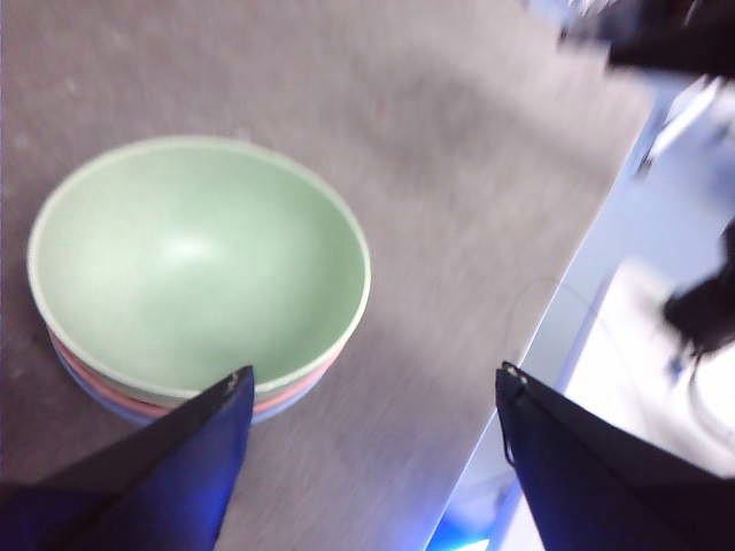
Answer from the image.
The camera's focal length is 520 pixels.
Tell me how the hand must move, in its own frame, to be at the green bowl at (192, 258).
117 mm left, 34 mm down, 200 mm forward
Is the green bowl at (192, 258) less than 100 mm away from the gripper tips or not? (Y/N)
N
